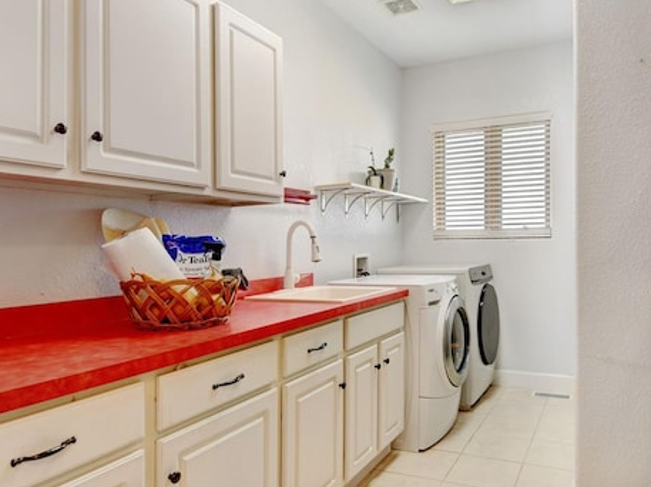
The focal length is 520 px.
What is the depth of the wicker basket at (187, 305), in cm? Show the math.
Edge pixels: (122, 296), (236, 298)
Actual size ≈ 33.4 cm
Size in the image = √((236 - 122)² + (298 - 296)²) = 114 px
Depth = focal length × actual size / size in the image = 520 × 33.4 / 114 = 152.4 cm
